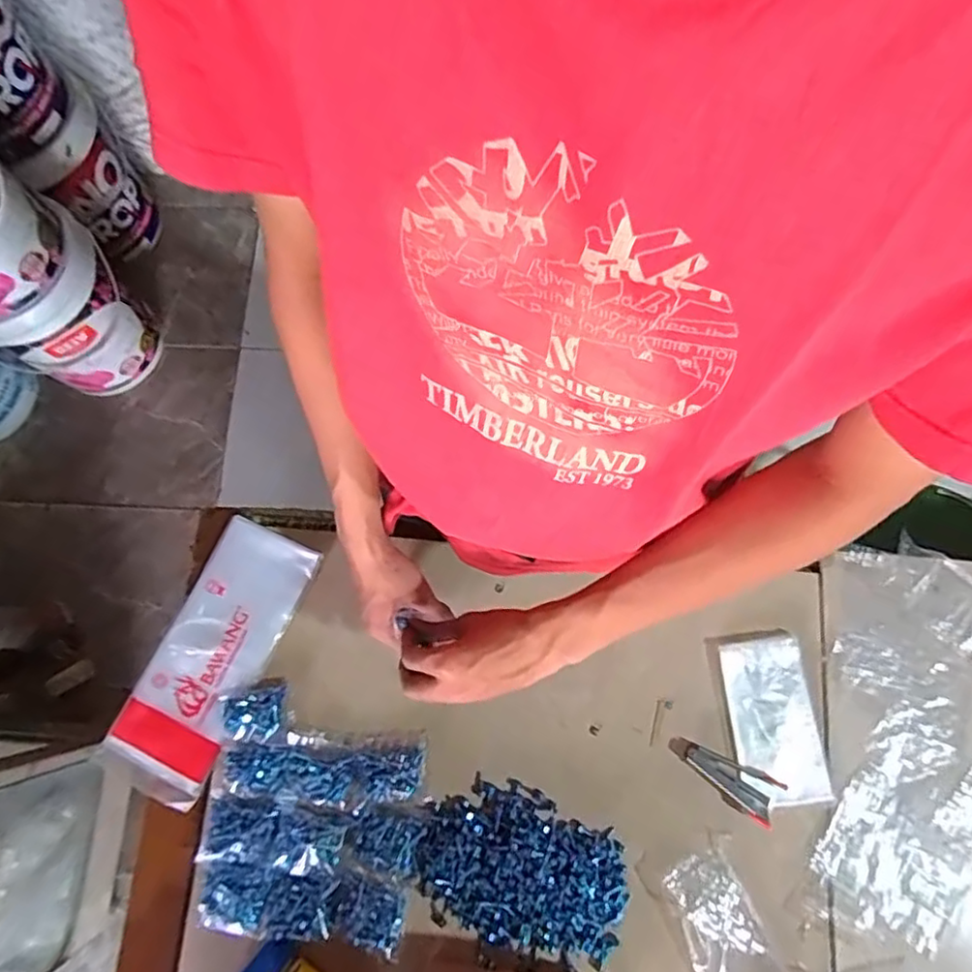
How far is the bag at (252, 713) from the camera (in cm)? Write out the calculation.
Opposite edges: (222, 710), (289, 711)
Real size ≈ 6.6 cm
Size in the image = √((289 − 222)² + (711 − 710)²) = 67 px
Focal length ≈ 630 px
Depth = focal length × real size / size in the image = 630 × 6.6 / 67 = 62.1 cm
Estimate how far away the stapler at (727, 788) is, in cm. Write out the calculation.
Opposite edges: (668, 744), (770, 802)
Real size ≈ 11.1 cm
Size in the image = √((770 − 668)² + (802 − 744)²) = 117 px
Depth = focal length × real size / size in the image = 630 × 11.1 / 117 = 59.8 cm
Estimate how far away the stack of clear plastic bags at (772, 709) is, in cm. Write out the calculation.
Opposite edges: (753, 633), (793, 807)
Real size ≈ 17.4 cm
Size in the image = √((793 − 753)² + (807 − 633)²) = 179 px
Depth = focal length × real size / size in the image = 630 × 17.4 / 179 = 61.2 cm
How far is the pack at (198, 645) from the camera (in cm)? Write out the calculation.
Opposite edges: (274, 531), (140, 788)
Real size ≈ 29.8 cm
Size in the image = √((274 − 140)² + (788 − 531)²) = 290 px
Depth = focal length × real size / size in the image = 630 × 29.8 / 290 = 64.7 cm
